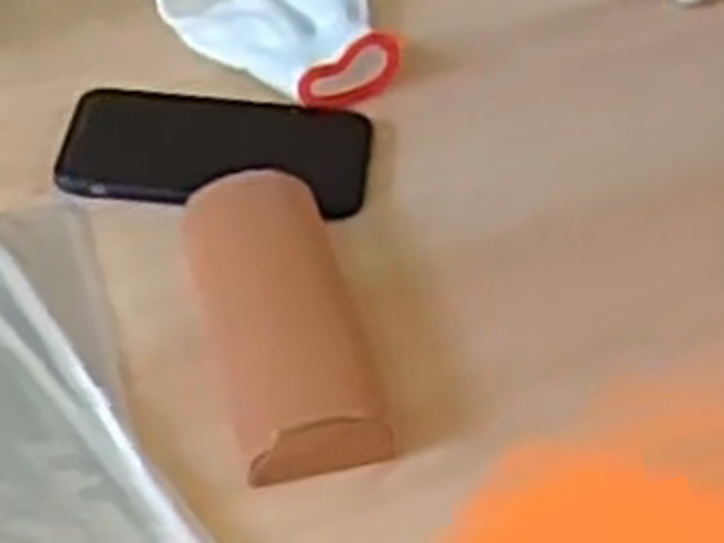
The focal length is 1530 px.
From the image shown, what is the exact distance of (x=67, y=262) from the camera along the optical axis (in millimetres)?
738

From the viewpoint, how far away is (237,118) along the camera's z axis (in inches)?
32.53

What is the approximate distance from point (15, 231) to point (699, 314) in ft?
1.09

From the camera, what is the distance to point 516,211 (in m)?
0.77

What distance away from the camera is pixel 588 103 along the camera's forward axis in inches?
33.55

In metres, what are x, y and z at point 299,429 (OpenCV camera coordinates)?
(-0.026, 0.065, 0.636)

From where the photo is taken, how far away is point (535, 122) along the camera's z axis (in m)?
0.83

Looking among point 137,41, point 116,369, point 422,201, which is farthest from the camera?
point 137,41

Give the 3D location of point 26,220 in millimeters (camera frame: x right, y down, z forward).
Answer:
(-164, -25, 763)

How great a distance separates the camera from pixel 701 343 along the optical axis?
2.261 ft

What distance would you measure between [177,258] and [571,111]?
246 millimetres

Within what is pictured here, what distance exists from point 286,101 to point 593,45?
0.640 feet

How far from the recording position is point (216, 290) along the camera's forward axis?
0.71 metres

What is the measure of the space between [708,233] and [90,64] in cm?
34.6

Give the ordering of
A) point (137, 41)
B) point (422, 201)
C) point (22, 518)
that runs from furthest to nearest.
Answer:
point (137, 41) > point (422, 201) > point (22, 518)

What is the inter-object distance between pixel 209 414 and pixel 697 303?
0.23 metres

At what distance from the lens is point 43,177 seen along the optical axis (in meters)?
0.79

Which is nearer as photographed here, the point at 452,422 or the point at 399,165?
the point at 452,422

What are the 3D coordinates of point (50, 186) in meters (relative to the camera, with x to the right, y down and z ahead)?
(-0.156, -0.043, 0.782)

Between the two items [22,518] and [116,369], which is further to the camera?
[116,369]

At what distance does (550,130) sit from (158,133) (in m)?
0.21

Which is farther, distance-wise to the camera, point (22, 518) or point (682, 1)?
point (682, 1)

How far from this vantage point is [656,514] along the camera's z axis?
47.7 cm
